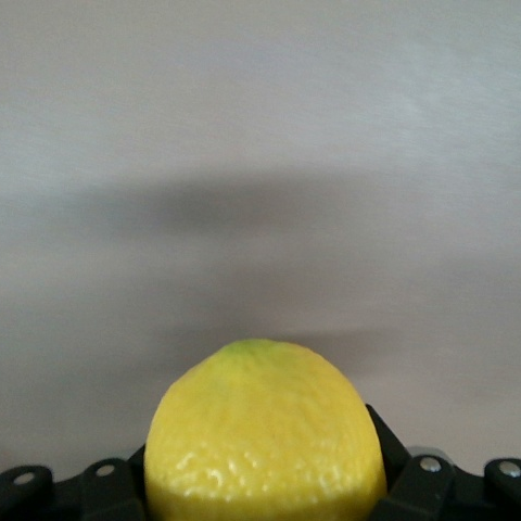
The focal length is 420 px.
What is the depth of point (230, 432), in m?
0.105
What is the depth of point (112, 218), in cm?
22.5
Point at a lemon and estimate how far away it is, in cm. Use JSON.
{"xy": [263, 434], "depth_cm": 10.5}
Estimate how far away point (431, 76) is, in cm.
20.0
